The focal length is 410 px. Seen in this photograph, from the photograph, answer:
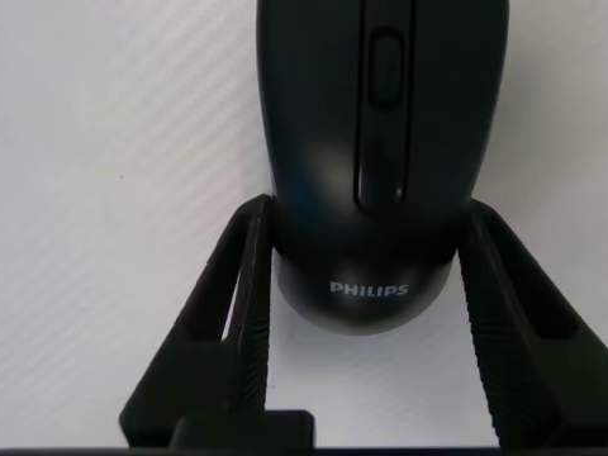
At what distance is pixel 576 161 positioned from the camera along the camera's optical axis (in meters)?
0.124

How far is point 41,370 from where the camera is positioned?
0.555 ft

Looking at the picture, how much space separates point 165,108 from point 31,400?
0.459 ft

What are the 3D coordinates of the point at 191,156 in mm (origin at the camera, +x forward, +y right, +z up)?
(129, -34, 22)

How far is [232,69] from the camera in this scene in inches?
4.64

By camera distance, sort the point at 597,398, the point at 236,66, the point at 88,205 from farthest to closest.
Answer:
the point at 88,205 > the point at 236,66 > the point at 597,398

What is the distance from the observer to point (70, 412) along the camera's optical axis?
17.9 cm

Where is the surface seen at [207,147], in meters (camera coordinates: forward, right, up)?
(0.128, -0.029, 0.025)

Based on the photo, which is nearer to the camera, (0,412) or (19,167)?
(19,167)

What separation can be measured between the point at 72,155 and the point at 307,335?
10.0cm

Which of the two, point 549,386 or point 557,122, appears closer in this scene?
point 549,386

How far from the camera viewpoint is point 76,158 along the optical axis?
0.131m

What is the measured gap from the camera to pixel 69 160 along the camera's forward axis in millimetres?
132

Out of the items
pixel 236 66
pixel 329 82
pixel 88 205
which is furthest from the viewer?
pixel 88 205

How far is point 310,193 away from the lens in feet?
0.318

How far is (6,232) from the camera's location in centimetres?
14.4

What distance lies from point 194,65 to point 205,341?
7.9 cm

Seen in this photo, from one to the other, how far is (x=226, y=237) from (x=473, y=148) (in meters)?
0.065

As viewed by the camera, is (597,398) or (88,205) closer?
(597,398)

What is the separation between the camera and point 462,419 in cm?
17.3

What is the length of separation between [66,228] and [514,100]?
14.9 cm

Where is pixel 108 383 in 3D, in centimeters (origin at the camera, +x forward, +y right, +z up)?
(17.1, -7.9, -6.3)

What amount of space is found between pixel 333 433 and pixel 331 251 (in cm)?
11.5
